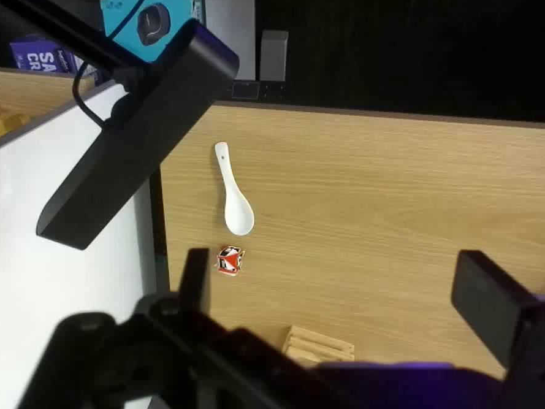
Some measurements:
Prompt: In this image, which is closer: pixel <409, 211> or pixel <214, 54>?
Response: pixel <214, 54>

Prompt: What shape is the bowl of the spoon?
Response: A rounded oval

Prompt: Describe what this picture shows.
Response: A robot gripper's dark parts frame a light wood-grain tabletop holding a spoon, a small red and white item and a slatted wooden piece, with a white surface on the left and boxes at the top left.

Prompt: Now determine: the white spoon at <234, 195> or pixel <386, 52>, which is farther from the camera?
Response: pixel <386, 52>

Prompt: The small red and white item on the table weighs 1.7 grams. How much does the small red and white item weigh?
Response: 1.7 grams

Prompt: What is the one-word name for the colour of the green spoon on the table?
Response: White

